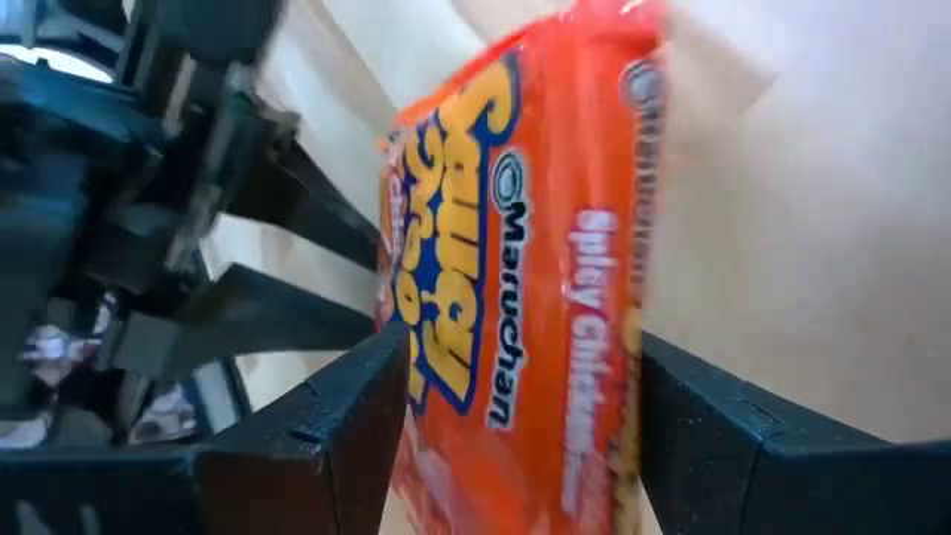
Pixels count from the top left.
the red Maruchan packet seen at (520,187) up/down offset (gripper frame) (inches; use signs: + is down) = -1.5
